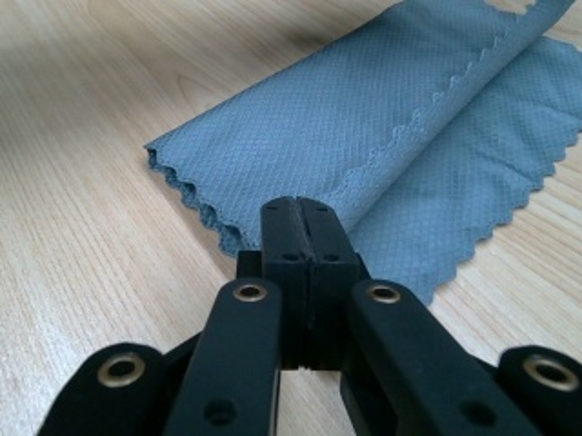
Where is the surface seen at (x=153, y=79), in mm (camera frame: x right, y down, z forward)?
(-75, -76, 210)

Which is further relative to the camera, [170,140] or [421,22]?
[421,22]

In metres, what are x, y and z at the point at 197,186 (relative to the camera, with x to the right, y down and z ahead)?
(-0.038, -0.013, 0.159)

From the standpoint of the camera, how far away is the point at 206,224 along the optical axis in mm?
151

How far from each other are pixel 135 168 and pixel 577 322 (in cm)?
17.6

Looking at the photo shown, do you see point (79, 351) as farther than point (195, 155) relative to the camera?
No

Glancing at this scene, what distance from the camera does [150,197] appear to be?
0.525 feet

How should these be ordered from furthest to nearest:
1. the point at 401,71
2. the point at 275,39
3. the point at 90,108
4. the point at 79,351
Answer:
the point at 275,39 > the point at 401,71 > the point at 90,108 > the point at 79,351

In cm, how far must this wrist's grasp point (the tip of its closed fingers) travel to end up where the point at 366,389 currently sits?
5.1

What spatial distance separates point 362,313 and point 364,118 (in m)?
0.14

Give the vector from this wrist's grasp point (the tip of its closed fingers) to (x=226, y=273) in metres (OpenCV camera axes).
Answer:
(-0.024, 0.013, 0.028)

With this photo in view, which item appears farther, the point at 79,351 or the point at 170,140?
the point at 170,140

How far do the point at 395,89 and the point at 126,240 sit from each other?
0.15m

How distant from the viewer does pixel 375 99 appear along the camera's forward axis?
0.663 feet

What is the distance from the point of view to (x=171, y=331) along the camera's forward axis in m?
0.13

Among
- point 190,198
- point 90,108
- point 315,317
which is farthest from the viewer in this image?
point 90,108

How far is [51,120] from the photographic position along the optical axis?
18.6 cm

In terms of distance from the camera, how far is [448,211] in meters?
0.16

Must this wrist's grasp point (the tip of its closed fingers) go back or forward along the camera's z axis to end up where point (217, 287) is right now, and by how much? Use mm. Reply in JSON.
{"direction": "forward", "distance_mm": 25}

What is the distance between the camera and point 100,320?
127 mm

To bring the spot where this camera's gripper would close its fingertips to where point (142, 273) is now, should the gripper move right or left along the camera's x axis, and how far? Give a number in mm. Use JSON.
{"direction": "left", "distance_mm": 54}

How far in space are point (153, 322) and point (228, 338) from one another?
0.08 metres

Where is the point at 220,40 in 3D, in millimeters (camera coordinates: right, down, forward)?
(-43, -108, 237)

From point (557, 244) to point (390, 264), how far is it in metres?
0.07

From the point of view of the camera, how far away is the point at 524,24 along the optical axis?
0.22 meters

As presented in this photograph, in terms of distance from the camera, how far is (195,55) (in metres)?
0.23

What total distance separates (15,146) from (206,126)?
91 millimetres
